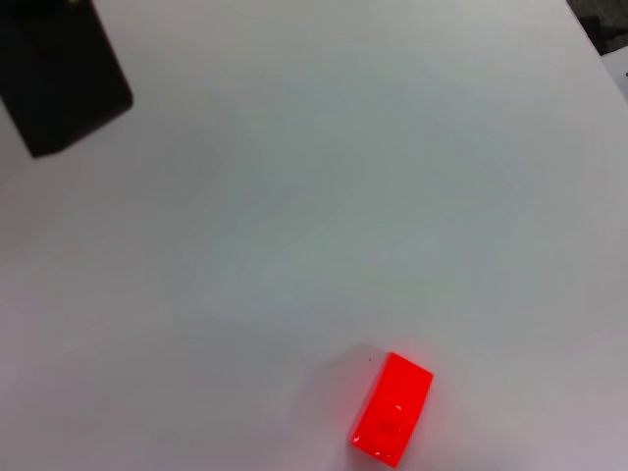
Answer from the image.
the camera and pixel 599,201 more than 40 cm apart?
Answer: Nope.
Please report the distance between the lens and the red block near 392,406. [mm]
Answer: About 185 mm.
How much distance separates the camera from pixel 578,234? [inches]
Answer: Roughly 8.2 in from the viewpoint.
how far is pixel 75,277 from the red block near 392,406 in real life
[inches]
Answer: Best guess: 4.5 in.
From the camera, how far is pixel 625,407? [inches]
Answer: The camera is 7.7 in from pixel 625,407.
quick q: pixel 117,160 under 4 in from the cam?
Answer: Nope.
